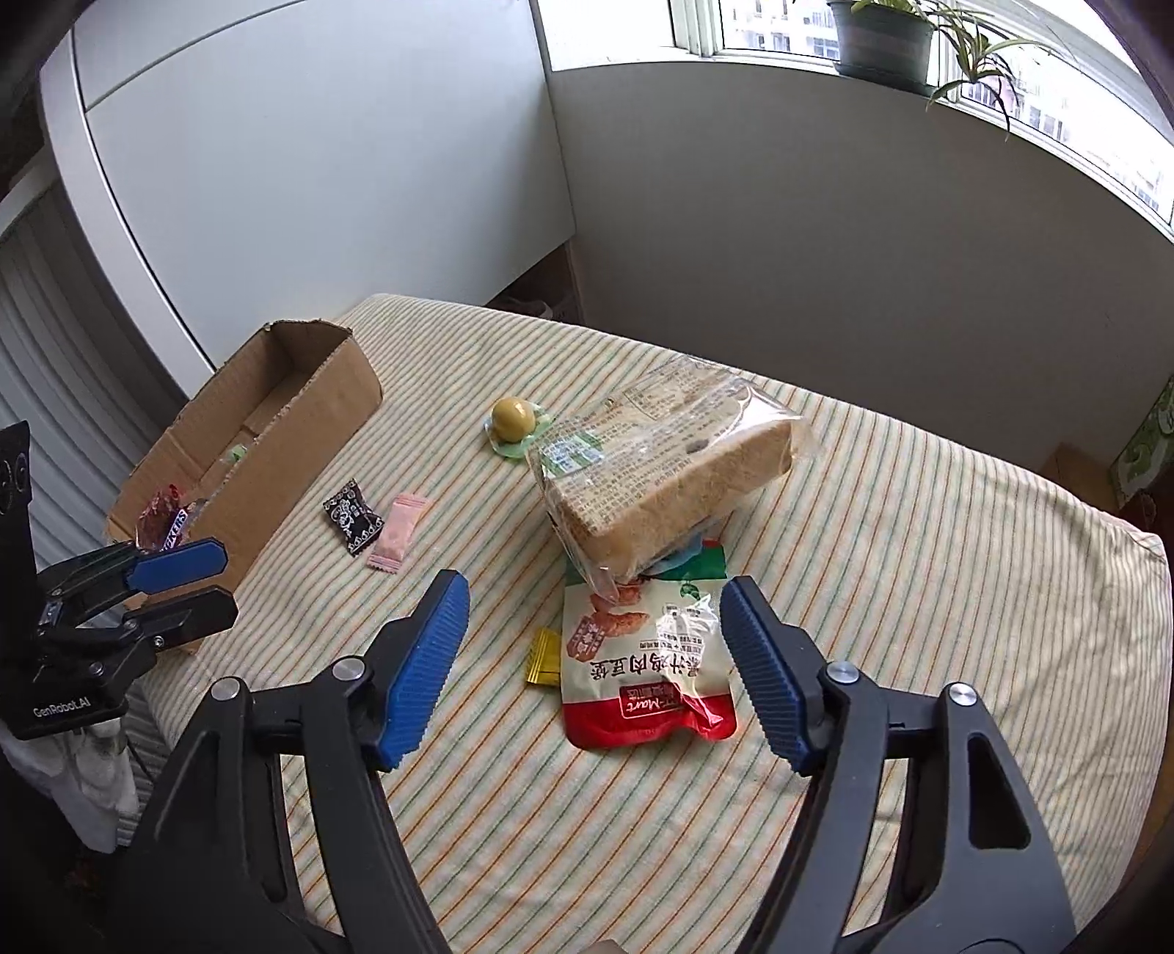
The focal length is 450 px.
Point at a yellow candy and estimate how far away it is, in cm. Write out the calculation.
Position in the image: (511, 415)
Edge pixels: (507, 397), (518, 441)
Apparent size = √((518 − 507)² + (441 − 397)²) = 45 px
Real size ≈ 2.8 cm
Depth = focal length × real size ÷ apparent size = 450 × 2.8 ÷ 45 = 28.0 cm
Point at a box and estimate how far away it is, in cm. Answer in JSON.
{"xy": [279, 376], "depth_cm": 36.1}
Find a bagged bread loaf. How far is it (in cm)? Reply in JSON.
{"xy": [629, 475], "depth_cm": 18.3}
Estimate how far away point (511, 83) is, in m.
0.48
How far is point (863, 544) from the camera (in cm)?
19.7
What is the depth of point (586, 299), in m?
0.86
